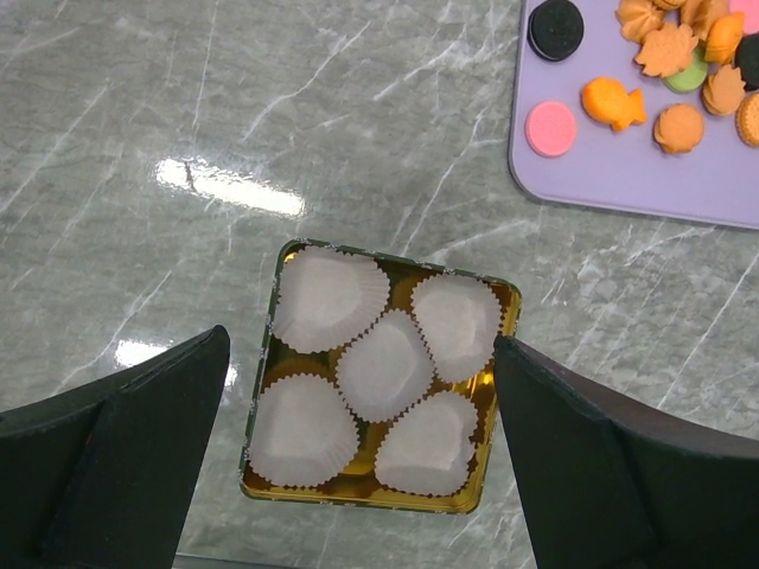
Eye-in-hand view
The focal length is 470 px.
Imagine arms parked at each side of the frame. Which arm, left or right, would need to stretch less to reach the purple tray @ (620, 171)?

right

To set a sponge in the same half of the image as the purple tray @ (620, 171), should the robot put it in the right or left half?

right

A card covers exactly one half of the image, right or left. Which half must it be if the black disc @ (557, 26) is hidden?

right

